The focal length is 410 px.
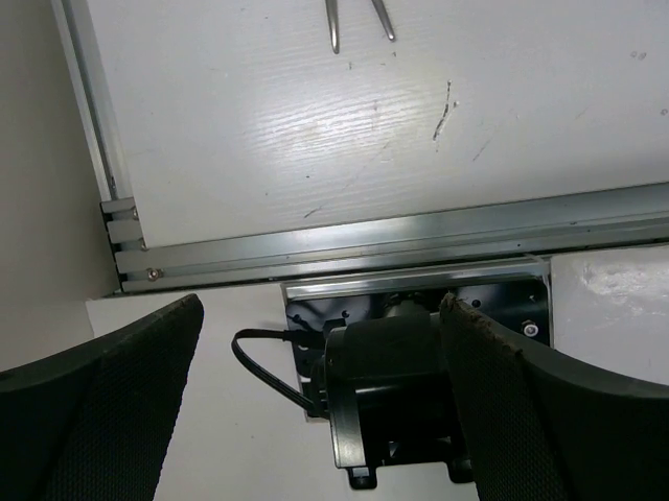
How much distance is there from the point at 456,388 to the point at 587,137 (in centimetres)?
23.6

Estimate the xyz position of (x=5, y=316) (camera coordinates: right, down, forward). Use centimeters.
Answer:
(-24.8, 4.7, 30.6)

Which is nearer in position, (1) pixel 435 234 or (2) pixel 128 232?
(1) pixel 435 234

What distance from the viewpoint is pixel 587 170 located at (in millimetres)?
281

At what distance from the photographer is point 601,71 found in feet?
0.875

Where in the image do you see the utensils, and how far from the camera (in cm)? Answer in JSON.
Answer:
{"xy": [333, 26], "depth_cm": 29.1}

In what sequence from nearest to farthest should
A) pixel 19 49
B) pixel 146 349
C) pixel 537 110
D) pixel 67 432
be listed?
pixel 67 432
pixel 146 349
pixel 537 110
pixel 19 49

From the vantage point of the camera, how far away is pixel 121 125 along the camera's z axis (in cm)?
34.2

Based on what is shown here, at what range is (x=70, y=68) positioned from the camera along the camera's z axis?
0.357 meters

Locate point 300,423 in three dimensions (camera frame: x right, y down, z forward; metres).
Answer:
(-0.031, 0.152, 0.367)

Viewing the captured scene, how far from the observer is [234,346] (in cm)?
29.6

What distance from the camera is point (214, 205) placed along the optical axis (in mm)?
342

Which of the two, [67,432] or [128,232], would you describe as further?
[128,232]

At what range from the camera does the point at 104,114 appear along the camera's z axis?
1.159 ft

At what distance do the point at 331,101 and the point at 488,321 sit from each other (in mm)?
237

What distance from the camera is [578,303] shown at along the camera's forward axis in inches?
11.70

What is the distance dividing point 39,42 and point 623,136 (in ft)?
1.513

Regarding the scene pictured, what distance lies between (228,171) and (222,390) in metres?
0.197
